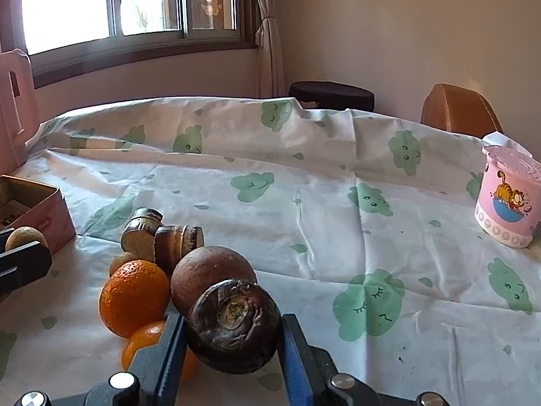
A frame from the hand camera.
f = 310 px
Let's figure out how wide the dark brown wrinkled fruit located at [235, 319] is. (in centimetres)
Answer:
3.4 centimetres.
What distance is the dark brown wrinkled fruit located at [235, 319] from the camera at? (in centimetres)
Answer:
10.8 centimetres.
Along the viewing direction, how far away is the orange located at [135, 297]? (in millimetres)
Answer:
155 millimetres.
